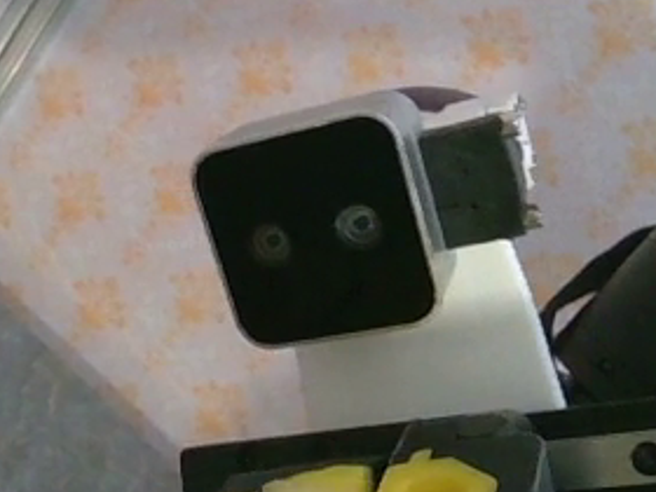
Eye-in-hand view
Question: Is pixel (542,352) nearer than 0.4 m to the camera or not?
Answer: Yes

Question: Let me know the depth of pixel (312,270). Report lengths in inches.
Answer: About 7 in

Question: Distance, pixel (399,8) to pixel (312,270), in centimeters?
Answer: About 58 cm

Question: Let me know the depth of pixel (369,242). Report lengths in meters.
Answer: About 0.17 m

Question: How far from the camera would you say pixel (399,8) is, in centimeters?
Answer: About 72 cm

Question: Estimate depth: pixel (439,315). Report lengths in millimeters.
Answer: About 181 mm

